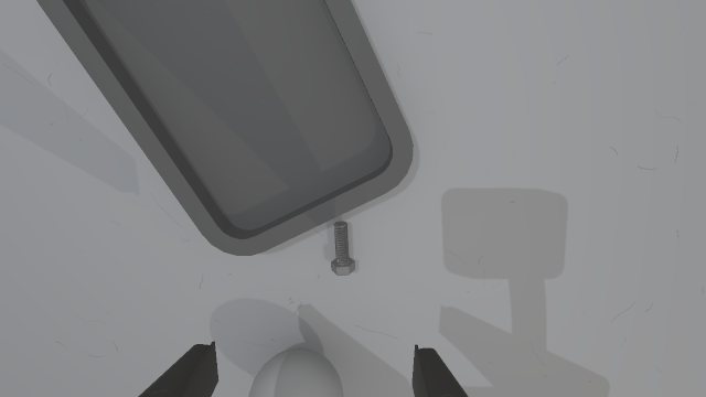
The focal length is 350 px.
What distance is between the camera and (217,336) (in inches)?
6.83

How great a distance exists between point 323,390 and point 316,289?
0.140ft

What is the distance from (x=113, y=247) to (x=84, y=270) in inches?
0.77

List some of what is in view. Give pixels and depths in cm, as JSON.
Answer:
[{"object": "tray", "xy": [246, 107], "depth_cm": 13.6}, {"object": "bolt", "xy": [342, 251], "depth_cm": 15.1}]

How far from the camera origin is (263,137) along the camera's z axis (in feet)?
0.457

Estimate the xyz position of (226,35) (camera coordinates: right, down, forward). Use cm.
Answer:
(-4.6, -6.0, 12.8)

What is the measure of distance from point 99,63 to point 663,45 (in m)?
0.208

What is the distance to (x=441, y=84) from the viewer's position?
0.137 metres

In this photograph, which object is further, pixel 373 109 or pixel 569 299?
pixel 569 299

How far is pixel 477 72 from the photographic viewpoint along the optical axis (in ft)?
0.444

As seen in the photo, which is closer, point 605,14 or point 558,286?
point 605,14

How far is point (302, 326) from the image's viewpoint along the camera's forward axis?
0.172 meters

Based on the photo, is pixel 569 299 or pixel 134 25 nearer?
pixel 134 25

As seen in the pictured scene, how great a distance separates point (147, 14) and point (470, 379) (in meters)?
0.220

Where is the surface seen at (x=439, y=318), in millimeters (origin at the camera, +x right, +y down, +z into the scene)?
(43, 59, 171)

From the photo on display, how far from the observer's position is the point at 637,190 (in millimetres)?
151

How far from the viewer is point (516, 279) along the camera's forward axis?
16.5 cm

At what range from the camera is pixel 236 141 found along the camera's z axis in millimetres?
140
